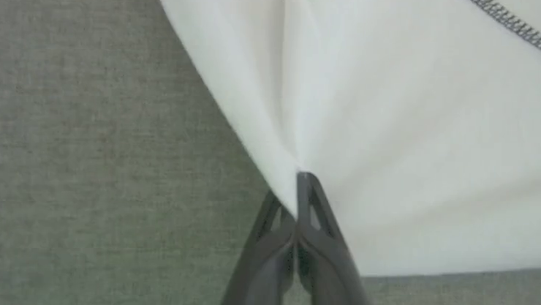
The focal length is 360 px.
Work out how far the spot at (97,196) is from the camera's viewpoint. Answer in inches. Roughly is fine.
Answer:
approximately 5 inches
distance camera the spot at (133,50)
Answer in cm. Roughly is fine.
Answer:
approximately 13 centimetres
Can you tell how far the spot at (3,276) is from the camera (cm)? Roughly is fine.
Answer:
approximately 11 centimetres
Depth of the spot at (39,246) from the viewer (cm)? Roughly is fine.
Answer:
approximately 12 centimetres
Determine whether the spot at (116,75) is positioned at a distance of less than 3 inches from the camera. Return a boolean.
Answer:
false
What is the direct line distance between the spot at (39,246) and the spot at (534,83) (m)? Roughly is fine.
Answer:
approximately 0.20 metres
